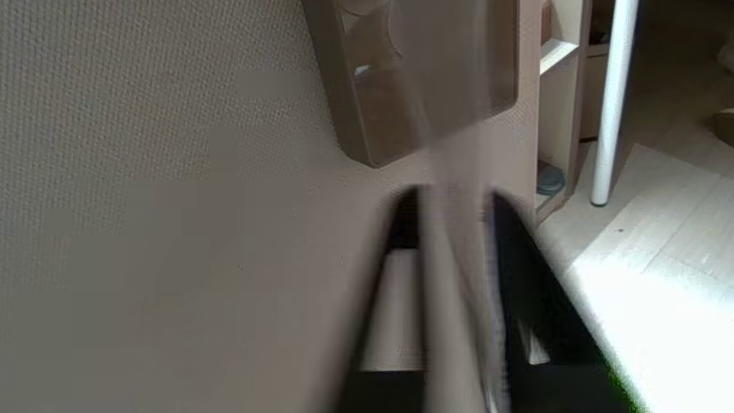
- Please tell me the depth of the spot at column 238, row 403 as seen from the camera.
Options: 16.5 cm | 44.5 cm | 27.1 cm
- 27.1 cm
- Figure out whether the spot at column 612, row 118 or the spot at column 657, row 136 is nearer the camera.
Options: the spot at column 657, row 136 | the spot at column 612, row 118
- the spot at column 612, row 118
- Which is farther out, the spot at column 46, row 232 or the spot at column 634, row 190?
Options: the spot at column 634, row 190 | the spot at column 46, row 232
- the spot at column 634, row 190
